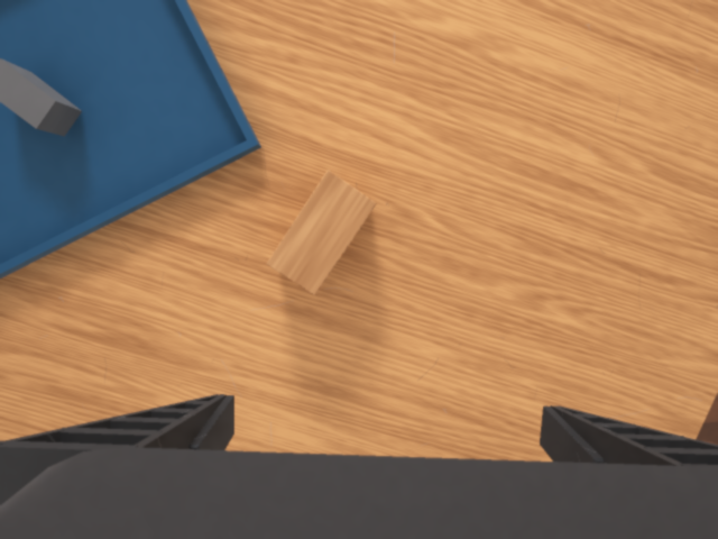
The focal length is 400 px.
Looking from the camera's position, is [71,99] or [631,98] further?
[631,98]

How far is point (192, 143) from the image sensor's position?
0.297m

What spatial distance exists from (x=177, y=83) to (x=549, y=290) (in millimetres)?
325

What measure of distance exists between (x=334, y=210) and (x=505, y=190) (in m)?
0.143

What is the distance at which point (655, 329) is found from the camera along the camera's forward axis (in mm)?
338

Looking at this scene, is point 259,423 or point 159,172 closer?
point 159,172

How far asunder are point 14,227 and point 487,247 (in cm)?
35.9

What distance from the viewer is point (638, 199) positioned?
32.2 cm

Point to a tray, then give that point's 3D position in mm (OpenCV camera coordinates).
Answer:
(123,124), at (-170, -105, 292)

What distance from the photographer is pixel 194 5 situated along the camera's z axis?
28.6 centimetres

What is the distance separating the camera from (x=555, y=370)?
33.9 cm

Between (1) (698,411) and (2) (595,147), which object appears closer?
(2) (595,147)

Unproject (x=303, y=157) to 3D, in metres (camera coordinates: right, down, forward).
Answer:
(-0.042, -0.084, 0.305)

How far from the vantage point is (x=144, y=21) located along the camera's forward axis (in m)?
0.283

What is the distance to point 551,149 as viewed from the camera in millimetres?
313

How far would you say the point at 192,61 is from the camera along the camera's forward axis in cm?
28.9

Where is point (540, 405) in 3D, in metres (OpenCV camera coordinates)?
(0.154, 0.116, 0.343)

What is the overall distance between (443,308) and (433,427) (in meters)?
0.103

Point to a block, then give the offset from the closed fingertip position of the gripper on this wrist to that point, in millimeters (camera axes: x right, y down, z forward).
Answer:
(321,233), offset (-33, -67, 147)
